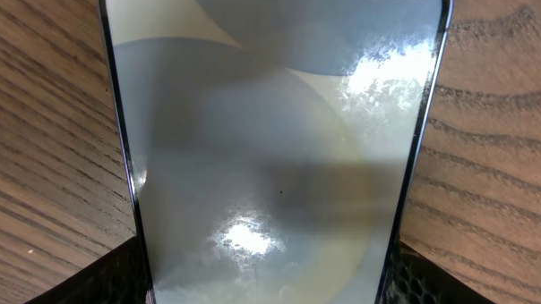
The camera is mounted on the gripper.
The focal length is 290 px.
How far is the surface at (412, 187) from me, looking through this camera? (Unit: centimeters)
~8.7 cm
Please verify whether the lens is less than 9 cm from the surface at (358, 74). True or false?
true
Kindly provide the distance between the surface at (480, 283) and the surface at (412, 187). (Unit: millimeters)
~50 mm
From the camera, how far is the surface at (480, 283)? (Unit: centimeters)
~10.2 cm
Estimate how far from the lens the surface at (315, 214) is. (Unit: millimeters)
~81 mm
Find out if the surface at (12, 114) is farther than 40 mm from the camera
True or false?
true
